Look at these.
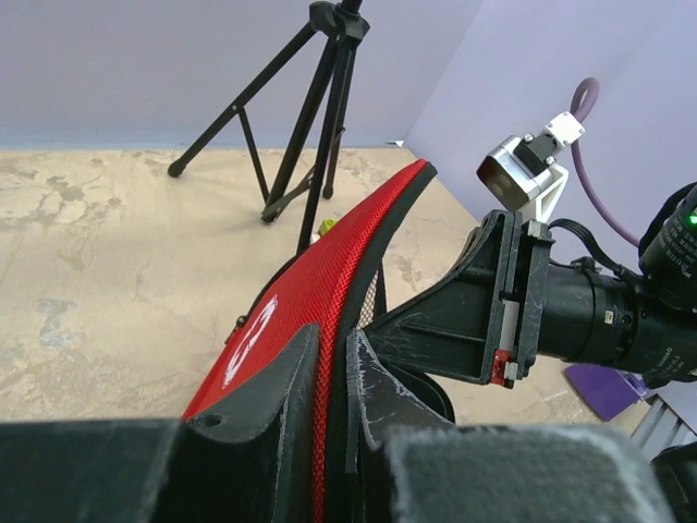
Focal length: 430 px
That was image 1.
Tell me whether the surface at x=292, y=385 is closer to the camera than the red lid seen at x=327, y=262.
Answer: yes
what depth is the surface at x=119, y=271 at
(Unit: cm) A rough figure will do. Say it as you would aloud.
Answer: forty-six centimetres
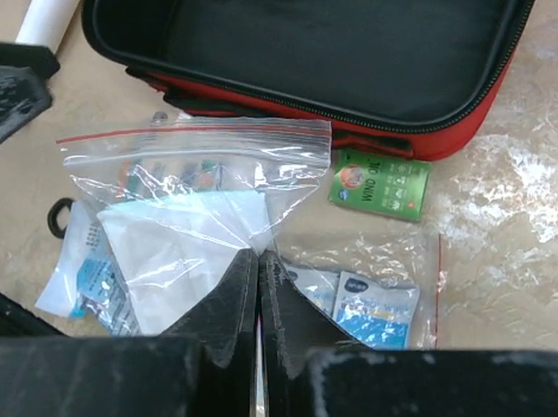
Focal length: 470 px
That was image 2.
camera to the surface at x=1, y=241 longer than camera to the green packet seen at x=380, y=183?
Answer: yes
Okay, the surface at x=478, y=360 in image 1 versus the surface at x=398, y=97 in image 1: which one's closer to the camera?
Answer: the surface at x=478, y=360 in image 1
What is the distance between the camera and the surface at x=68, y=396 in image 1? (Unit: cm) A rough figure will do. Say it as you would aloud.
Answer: thirty-six centimetres
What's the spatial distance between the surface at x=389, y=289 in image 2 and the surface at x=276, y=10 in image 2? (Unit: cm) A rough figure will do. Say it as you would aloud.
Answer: twenty-one centimetres
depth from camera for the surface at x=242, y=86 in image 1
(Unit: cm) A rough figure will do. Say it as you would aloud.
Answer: sixty-six centimetres
